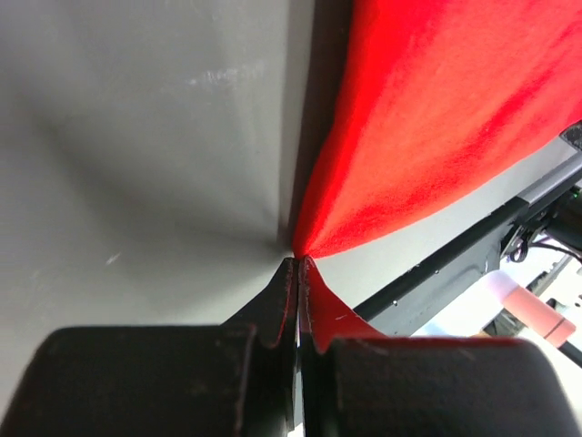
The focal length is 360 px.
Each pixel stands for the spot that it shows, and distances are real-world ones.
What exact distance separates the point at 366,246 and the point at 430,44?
0.110 metres

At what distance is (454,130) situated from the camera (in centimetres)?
15.5

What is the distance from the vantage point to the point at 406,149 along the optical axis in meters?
0.144

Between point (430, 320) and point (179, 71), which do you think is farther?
point (430, 320)

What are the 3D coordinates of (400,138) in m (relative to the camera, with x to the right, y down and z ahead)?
(0.040, -0.031, 0.136)

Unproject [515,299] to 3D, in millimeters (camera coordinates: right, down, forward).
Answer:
(505, 184, 810)

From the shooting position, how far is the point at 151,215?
0.320 feet

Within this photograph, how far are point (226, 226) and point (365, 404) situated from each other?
94 mm

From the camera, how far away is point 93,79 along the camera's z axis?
0.228 ft

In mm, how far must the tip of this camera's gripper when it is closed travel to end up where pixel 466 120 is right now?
98

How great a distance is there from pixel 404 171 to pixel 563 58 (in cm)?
10.3

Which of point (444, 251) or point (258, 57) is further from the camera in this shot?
point (444, 251)

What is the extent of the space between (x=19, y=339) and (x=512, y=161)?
245 mm

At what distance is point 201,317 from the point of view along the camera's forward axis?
142 mm

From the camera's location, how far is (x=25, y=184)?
0.074m

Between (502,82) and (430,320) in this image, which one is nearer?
(502,82)

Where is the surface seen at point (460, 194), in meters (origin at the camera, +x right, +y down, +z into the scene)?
(0.091, -0.014, 0.194)

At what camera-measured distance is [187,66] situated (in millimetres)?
79

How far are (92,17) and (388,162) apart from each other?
0.109 meters

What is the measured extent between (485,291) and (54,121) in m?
0.646

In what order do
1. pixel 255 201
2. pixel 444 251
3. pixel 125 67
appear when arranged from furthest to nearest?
pixel 444 251 → pixel 255 201 → pixel 125 67

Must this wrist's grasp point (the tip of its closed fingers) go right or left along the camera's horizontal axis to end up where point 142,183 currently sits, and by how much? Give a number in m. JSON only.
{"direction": "left", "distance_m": 0.040}

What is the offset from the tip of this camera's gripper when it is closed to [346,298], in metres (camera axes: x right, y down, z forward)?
(0.032, 0.031, 0.077)

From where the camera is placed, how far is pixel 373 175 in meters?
0.141

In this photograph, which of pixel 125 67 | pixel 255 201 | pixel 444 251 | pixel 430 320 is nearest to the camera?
pixel 125 67

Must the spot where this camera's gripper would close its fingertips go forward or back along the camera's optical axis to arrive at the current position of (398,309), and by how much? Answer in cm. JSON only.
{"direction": "forward", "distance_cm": 16.3}

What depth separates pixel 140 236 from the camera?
3.93 inches
